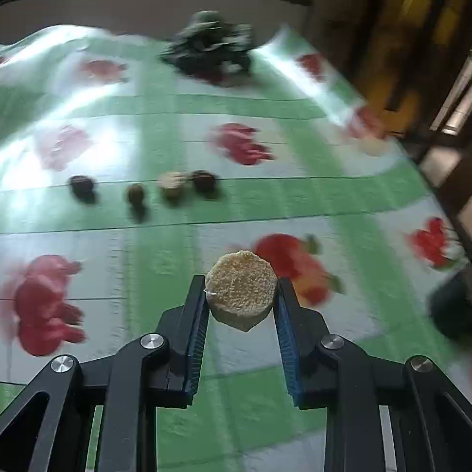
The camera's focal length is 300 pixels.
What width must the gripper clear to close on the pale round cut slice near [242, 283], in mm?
26 mm

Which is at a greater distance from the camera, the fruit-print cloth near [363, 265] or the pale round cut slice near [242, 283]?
The fruit-print cloth

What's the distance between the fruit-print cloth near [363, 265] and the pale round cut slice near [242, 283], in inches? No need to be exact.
8 in

